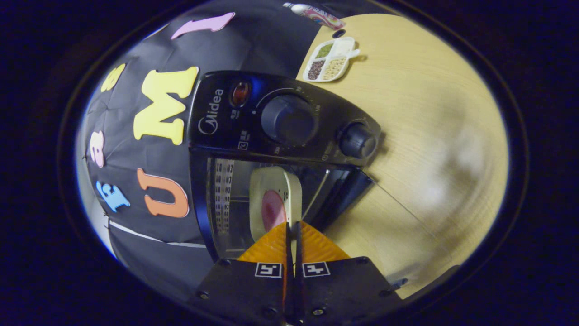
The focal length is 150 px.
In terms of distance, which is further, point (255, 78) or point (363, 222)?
point (363, 222)

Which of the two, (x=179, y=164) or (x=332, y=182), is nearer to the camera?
(x=332, y=182)

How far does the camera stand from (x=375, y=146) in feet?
0.398

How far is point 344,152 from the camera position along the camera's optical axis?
0.130 metres

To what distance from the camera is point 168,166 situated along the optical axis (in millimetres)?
504

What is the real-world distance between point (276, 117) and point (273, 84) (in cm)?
2.6

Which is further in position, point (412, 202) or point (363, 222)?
point (363, 222)

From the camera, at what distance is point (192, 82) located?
1.208 ft

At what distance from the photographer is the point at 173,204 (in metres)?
0.608

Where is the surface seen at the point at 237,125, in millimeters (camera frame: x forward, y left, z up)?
(80, 32, 28)

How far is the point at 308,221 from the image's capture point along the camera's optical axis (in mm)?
215

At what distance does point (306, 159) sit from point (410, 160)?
5.04 inches

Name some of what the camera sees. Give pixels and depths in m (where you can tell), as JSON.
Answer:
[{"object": "cream dish", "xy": [290, 187], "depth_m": 0.140}, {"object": "lowered glass door", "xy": [346, 194]}, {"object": "oven", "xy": [290, 122], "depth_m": 0.078}]

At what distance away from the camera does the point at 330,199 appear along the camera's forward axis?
198 mm

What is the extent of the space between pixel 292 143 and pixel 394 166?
0.469 ft

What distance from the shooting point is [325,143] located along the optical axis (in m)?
0.117

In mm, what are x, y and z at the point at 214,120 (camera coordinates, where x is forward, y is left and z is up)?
(72, 44, 30)

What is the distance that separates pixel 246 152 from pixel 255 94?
4.3 cm
